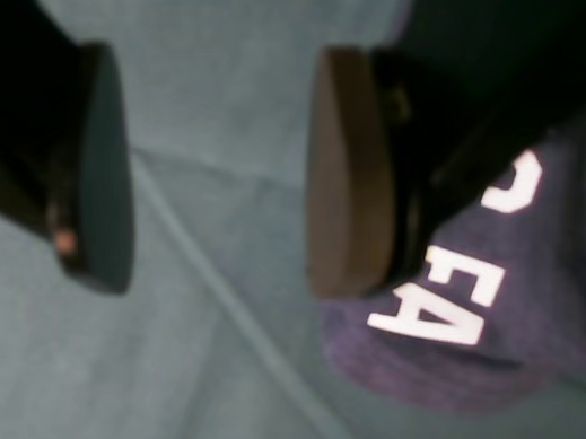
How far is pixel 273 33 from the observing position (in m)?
0.224

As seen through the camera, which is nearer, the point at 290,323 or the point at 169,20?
the point at 169,20

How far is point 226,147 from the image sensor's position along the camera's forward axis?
235mm

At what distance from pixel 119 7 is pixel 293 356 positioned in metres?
0.168

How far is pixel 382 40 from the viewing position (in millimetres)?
235

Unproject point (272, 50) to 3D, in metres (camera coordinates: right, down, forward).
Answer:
(-0.008, -0.064, 0.226)

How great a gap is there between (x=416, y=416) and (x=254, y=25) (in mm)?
203

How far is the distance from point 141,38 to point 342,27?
0.076 meters

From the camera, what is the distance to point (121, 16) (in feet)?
0.686

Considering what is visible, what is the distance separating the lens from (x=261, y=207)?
248 mm

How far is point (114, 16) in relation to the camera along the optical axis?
208mm

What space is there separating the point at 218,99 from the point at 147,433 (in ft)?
0.517

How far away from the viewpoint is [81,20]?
206 mm

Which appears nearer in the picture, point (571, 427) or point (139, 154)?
point (139, 154)

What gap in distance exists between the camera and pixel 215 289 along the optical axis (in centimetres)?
25.6

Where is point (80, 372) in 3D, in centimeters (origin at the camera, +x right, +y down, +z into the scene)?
(-9.2, 6.7, 25.5)

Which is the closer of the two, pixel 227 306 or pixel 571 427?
pixel 227 306

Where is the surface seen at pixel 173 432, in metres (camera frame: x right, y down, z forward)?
(-0.055, 0.099, 0.277)

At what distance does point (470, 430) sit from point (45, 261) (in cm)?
22.2

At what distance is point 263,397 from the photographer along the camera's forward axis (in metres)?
0.282

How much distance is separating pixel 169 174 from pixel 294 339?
96 millimetres
